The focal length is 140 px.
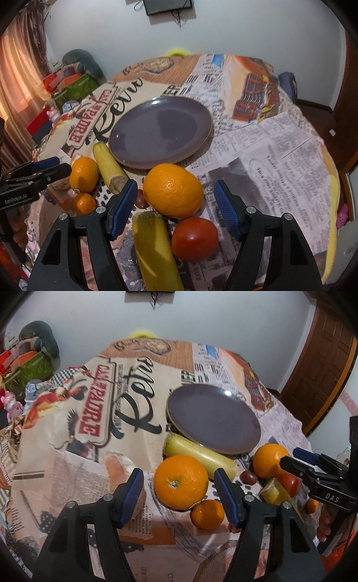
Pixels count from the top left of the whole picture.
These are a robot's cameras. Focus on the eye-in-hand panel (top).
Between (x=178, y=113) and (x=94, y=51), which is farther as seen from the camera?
(x=94, y=51)

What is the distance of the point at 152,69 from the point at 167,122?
1.064ft

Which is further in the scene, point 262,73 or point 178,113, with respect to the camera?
point 262,73

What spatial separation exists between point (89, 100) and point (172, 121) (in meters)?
0.34

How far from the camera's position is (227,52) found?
974 millimetres

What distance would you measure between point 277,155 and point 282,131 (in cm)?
6.0

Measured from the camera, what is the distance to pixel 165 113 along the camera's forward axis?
0.28 meters

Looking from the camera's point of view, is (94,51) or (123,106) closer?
(123,106)

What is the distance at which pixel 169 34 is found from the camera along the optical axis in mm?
929

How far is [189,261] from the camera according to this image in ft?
0.33

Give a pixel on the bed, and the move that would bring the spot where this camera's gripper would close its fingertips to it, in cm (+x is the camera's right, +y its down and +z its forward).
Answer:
(280,156), offset (16.4, -2.3, 4.3)

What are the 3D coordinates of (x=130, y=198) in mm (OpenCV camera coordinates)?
(-32, 36, 91)

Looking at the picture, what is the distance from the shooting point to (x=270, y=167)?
0.17 meters

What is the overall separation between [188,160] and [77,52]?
1.70 m

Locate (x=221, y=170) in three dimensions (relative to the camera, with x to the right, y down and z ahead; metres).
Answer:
(0.066, 0.031, 0.185)

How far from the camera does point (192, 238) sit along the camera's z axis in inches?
4.08

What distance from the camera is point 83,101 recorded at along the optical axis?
0.38 metres

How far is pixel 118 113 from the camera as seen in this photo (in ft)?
1.06
